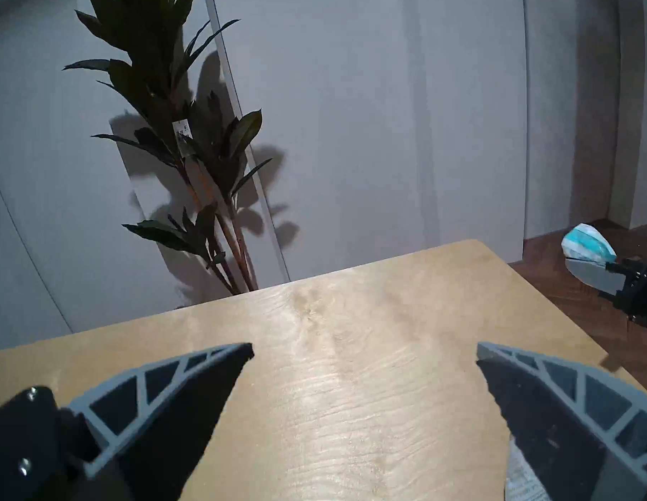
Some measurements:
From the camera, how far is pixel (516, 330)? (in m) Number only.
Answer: 0.400
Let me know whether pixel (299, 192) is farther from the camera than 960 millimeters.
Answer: yes
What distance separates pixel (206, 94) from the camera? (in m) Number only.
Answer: 1.327
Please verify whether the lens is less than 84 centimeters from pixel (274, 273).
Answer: no
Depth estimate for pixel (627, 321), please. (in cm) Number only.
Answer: 120.7
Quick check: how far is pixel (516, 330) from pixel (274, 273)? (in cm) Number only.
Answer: 137.5
